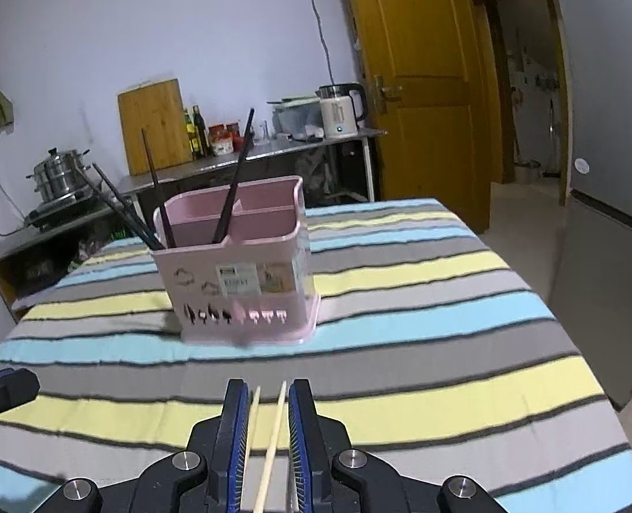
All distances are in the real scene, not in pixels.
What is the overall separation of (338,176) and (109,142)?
1.200 meters

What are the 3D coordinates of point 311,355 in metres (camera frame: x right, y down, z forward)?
(-0.003, 0.090, 0.317)

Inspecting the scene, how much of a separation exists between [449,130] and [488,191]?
1.725 feet

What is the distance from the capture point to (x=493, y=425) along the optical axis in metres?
0.218

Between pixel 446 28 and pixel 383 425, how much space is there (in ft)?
6.602

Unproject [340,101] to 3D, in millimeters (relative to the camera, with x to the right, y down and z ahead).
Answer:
(118, -653, 1404)

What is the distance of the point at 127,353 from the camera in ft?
1.130

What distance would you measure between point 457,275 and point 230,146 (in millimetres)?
1426

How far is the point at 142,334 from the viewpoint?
37.4 centimetres

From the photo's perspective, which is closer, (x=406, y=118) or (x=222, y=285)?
(x=222, y=285)

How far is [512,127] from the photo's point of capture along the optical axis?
2971 mm

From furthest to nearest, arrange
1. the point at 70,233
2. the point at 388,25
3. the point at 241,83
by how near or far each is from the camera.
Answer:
1. the point at 241,83
2. the point at 388,25
3. the point at 70,233

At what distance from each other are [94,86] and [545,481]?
1978mm

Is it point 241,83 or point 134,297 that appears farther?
point 241,83

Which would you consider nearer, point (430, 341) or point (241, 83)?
point (430, 341)

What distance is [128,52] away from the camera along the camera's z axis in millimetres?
1375

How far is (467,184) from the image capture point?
6.442ft

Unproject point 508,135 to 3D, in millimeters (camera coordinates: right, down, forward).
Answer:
(1884, -1203, 2954)

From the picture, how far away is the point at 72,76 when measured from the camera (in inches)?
50.98

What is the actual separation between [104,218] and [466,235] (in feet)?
4.248

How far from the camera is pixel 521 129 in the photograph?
3.055 meters

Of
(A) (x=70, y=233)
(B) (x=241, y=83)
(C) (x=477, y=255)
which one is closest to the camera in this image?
(C) (x=477, y=255)

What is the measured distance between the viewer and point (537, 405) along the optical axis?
22.2 centimetres
